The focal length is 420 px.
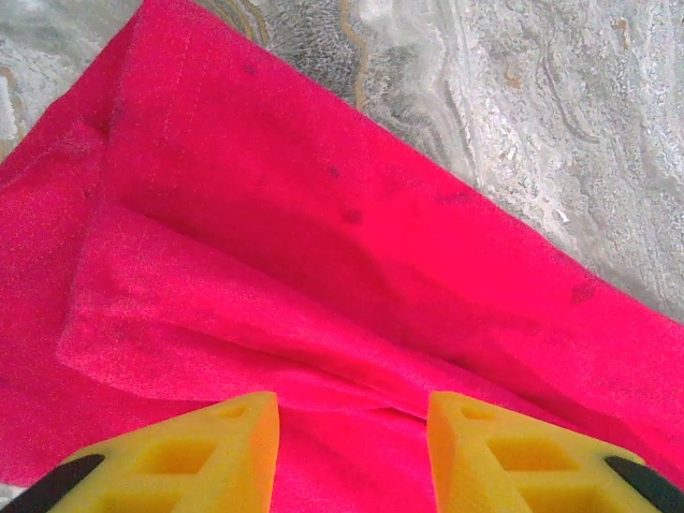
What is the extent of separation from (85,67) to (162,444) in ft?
0.412

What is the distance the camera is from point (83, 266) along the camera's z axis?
11.9cm

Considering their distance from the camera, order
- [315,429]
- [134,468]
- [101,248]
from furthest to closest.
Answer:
1. [315,429]
2. [101,248]
3. [134,468]

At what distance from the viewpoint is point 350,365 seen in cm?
14.2

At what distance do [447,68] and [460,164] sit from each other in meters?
0.039

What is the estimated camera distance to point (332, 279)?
16.1 centimetres

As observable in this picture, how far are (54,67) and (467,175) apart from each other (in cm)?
15.4

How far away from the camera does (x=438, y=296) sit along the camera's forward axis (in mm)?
174

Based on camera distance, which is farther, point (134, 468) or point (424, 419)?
point (424, 419)

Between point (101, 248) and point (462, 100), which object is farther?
point (462, 100)

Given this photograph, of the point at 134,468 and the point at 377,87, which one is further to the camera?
the point at 377,87

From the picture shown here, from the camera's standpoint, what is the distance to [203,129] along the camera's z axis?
13.3cm

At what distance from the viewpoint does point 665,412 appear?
0.207 m

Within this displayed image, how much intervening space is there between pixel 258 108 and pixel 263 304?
0.206 feet

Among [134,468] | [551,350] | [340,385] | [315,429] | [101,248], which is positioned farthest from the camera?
[551,350]

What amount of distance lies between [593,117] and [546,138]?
2.8 cm

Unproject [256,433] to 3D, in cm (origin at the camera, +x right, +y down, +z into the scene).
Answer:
(-1.5, 3.1, 7.5)

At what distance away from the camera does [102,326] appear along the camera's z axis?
0.402ft

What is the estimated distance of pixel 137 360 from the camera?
0.417ft

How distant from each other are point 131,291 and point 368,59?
118mm

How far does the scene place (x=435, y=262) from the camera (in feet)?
0.560

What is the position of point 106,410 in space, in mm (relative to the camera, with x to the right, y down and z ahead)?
(-81, 53, 144)

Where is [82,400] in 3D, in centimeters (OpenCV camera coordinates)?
(-8.8, 4.9, 14.1)
